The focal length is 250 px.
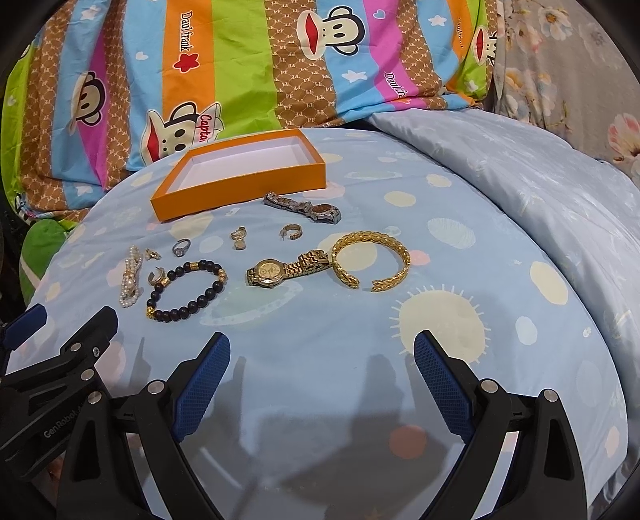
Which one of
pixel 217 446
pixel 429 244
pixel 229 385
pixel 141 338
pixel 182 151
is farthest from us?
pixel 182 151

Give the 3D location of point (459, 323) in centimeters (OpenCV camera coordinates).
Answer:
(9.0, 3.6, 14.2)

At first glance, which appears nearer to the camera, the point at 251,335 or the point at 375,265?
the point at 251,335

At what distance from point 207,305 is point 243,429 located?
9.1 centimetres

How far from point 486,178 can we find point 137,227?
0.452 meters

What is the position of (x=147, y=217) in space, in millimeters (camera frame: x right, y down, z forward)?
(-231, -69, 266)

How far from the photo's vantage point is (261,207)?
0.819ft

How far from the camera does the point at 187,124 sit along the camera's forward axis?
1.456ft

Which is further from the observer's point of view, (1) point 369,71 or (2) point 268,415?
(1) point 369,71

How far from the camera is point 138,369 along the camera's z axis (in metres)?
0.124

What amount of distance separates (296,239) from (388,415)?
15.3 centimetres

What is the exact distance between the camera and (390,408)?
110 millimetres

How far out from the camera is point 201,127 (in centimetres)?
46.4

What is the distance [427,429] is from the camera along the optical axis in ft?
0.327

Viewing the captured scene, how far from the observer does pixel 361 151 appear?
369 mm

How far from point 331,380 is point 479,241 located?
183 mm

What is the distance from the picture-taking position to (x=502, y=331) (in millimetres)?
133

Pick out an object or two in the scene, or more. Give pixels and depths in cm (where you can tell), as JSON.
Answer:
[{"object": "gold bangle", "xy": [370, 260]}, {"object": "black bead bracelet", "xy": [186, 290]}, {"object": "silver watch", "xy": [304, 208], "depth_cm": 23.3}, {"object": "gold watch", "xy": [286, 268], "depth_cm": 18.0}, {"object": "folded pale blue duvet", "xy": [540, 180]}, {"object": "empty orange box", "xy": [240, 192], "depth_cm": 25.2}]
